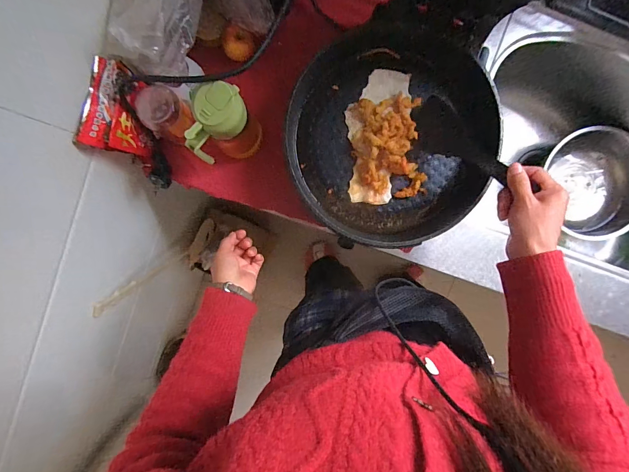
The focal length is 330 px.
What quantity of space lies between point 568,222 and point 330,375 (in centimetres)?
81.1

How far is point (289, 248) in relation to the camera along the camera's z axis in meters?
1.284

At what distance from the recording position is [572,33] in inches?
23.71

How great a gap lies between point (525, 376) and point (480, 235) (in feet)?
0.933

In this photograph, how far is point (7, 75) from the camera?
32.6 cm

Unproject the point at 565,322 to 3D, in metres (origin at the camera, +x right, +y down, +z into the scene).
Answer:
(0.269, 0.093, 0.356)

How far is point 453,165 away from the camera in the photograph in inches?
20.84

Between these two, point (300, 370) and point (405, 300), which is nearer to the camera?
point (300, 370)

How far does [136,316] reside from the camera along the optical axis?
804 mm

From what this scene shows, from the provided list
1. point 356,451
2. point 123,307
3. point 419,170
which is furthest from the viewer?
point 123,307

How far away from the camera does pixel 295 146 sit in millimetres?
525

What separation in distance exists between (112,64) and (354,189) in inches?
14.37

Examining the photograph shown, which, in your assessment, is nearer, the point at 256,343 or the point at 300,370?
the point at 300,370

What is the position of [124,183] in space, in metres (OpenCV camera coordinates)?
(-0.325, -0.090, 0.565)

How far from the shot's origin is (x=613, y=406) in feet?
1.065

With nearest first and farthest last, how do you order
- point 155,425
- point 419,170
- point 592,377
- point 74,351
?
point 592,377 < point 155,425 < point 419,170 < point 74,351

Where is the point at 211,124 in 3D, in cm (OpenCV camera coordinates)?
(-12.4, -13.4, 39.8)

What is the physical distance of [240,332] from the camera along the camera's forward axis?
0.468m

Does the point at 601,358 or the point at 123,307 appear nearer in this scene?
the point at 601,358

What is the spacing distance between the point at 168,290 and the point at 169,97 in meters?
0.639

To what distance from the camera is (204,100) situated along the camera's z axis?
39.5 centimetres

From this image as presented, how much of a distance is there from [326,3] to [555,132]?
620mm

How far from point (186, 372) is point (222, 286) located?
122 mm
